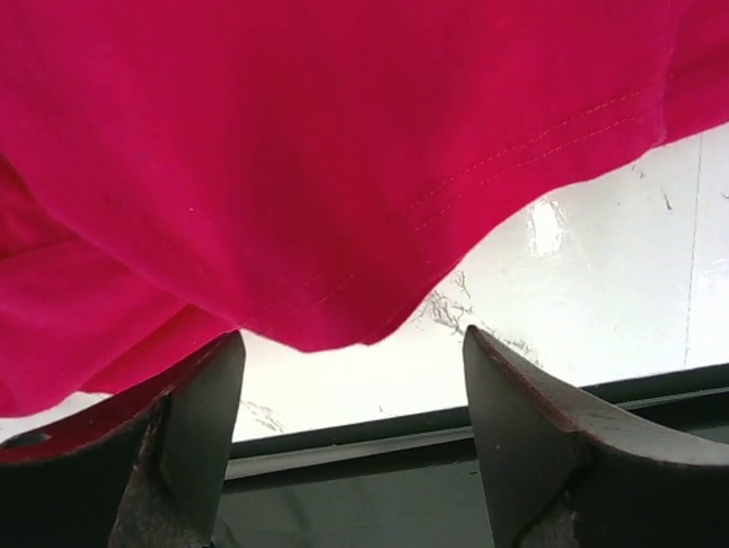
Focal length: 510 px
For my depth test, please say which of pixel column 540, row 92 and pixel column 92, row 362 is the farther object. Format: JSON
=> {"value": "pixel column 92, row 362"}
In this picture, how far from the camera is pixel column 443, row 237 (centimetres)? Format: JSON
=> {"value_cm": 17.0}
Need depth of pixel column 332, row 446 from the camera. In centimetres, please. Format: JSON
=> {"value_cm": 23.7}
